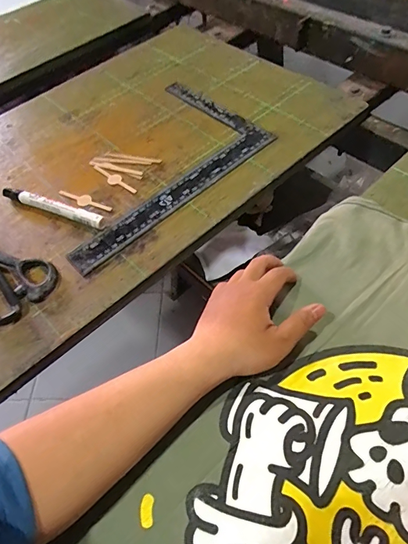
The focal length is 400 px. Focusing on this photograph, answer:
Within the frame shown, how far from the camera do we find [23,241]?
0.459 metres

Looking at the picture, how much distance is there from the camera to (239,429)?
0.314 m

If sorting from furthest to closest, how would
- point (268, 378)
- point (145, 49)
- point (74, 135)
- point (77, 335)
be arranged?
point (145, 49), point (74, 135), point (77, 335), point (268, 378)

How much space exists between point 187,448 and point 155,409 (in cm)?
4.9

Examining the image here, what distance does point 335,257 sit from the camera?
403 millimetres

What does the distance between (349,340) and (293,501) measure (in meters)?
0.140

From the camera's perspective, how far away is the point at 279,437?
31.0 centimetres

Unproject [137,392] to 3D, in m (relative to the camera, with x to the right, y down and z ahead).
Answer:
(-0.049, 0.088, 0.290)

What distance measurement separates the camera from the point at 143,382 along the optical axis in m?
0.296

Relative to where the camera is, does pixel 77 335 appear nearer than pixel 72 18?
Yes

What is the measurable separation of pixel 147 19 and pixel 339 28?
43.4 cm

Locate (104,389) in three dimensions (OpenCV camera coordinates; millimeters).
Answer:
(-74, 88, 295)

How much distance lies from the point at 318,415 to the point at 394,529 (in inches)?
3.37

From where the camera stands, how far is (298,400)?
1.064 feet

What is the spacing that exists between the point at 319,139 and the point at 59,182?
0.344 meters

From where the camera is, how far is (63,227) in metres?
0.462

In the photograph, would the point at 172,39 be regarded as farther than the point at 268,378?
Yes

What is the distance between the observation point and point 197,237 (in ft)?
1.446

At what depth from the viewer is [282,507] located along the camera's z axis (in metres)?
0.283

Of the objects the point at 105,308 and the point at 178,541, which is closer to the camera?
the point at 178,541

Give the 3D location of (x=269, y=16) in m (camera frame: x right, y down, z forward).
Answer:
(0.119, -0.465, 0.721)

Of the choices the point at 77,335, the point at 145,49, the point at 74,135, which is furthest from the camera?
the point at 145,49

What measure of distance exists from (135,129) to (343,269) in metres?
0.352
